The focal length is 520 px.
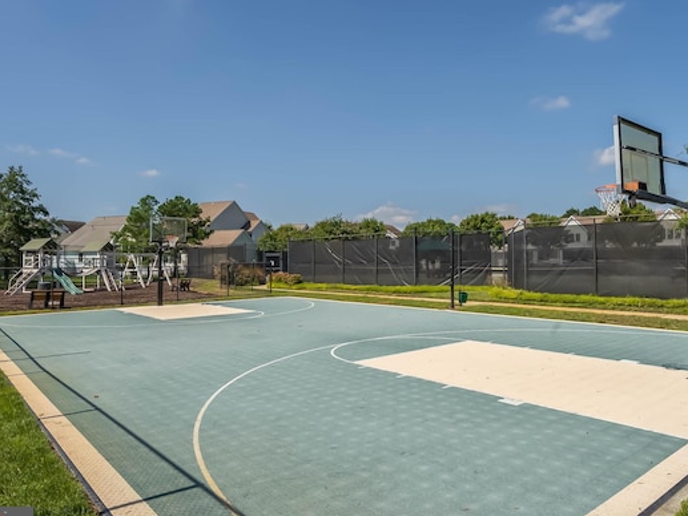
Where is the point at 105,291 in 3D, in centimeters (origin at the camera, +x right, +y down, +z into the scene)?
(-1358, 194, 3024)

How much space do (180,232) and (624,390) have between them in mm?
24467

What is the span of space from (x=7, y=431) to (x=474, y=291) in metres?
20.2

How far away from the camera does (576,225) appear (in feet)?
64.2

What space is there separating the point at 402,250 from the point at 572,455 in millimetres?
23374

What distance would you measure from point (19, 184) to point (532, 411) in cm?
4337

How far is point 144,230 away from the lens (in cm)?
4510

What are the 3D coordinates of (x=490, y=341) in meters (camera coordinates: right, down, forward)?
(3.36, 1.91, 11.65)

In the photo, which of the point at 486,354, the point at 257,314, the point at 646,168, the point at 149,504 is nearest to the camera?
the point at 149,504

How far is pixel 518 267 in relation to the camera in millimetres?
21968

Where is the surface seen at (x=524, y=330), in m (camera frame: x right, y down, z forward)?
(4.73, 1.89, 13.23)

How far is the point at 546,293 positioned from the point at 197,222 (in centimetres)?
3421

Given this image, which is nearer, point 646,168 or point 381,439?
point 381,439

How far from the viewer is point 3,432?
5494mm

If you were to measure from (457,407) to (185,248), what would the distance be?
105 ft

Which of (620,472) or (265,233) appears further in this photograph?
(265,233)

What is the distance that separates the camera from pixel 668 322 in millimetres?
13557

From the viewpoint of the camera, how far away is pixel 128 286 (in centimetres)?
3460

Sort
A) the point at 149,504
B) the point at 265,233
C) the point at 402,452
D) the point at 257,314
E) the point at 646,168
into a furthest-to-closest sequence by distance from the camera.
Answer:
the point at 265,233
the point at 257,314
the point at 646,168
the point at 402,452
the point at 149,504

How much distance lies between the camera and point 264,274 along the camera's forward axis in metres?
34.3

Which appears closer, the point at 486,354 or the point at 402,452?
the point at 402,452

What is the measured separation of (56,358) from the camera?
1038 centimetres

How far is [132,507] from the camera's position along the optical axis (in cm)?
395
